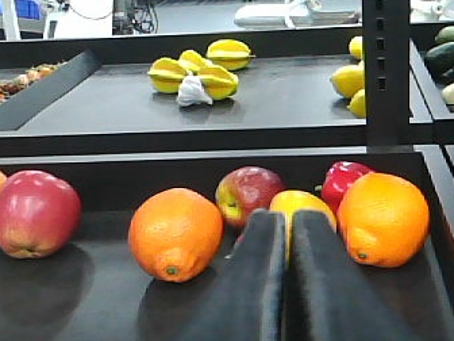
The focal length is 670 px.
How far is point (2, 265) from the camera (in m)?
0.74
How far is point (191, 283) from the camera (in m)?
0.68
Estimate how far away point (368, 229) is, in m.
0.65
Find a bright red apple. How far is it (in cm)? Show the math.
Location: (35, 214)
Edge pixels: (35, 171), (35, 257)
Size in pixels = 257 − 171 = 86 px
Actual size ≈ 9.3 cm
Distance from the camera = focal length × actual size ÷ size in pixels = 670 × 9.3 ÷ 86 = 72.5 cm
